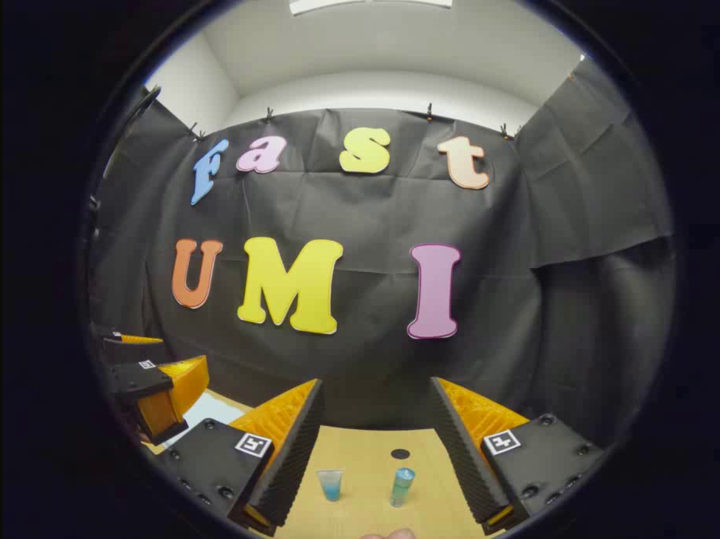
In this image, the depth of point (415,139) is roughly 35.0 inches.
In camera coordinates, point (453,132) has a depth of 35.2 inches.
The z-distance from the camera to point (244,392) is 29.6 inches.
In the real scene, point (244,392) and point (520,278) are separated by 43.0 inches, point to point.
In camera coordinates, point (310,356) has a depth of 29.9 inches.
